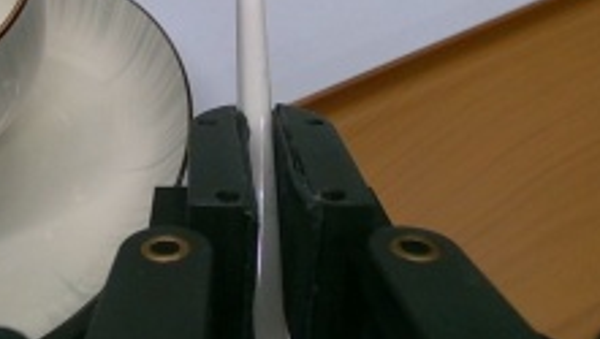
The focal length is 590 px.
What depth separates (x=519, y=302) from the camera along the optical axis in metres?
0.203

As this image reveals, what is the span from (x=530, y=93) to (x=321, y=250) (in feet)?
0.663

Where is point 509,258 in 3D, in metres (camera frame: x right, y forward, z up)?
(0.067, 0.211, -0.029)

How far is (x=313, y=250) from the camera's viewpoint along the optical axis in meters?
0.078

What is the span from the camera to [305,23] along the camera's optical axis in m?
0.269

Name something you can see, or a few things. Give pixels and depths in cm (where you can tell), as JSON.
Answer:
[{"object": "thin white chopstick", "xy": [251, 1]}, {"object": "plate", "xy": [69, 204], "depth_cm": 19.7}]

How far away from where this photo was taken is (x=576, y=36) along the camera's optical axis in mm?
277

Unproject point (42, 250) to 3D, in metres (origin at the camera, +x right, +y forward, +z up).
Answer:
(-0.085, 0.186, -0.027)

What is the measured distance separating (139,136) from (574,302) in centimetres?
15.2

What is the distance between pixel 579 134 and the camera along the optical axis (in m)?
0.245

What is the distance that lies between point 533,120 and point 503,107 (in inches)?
0.46

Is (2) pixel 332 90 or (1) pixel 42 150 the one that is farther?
(2) pixel 332 90

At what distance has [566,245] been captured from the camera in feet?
0.712

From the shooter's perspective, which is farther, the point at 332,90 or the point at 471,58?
the point at 471,58

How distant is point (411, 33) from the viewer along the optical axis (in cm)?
27.1

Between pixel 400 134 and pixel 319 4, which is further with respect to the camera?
pixel 319 4

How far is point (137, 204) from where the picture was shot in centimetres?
19.3

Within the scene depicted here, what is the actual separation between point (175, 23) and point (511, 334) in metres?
0.229
